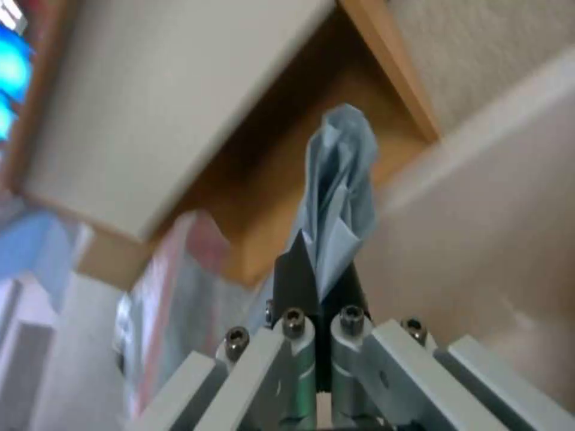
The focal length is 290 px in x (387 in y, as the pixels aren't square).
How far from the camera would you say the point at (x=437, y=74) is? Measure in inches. 20.6 in
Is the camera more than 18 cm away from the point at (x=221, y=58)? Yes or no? Yes
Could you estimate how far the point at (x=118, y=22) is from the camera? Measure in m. 0.229 m
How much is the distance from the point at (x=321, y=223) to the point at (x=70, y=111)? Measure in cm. 27.1 cm
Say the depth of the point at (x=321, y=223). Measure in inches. 5.0 in
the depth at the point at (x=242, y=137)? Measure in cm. 75.8 cm
